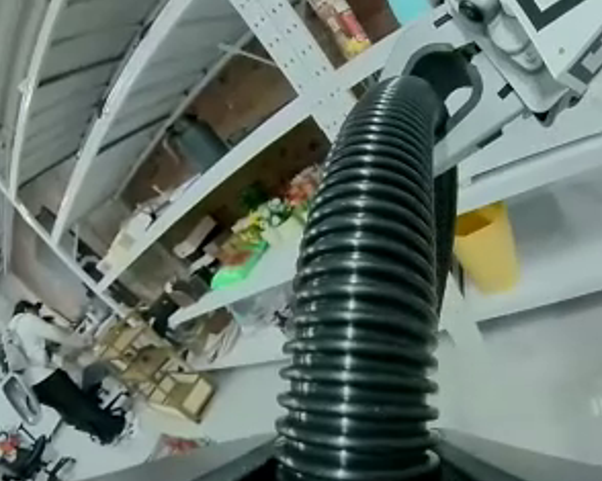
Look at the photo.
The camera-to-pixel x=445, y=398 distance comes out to 0.91 m.
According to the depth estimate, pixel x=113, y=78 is 1.62 m from the camera.
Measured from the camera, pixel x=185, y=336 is 1.99 m away.
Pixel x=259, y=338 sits 1.77 m from the camera.
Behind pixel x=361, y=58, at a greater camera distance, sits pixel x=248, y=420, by 0.88 m.
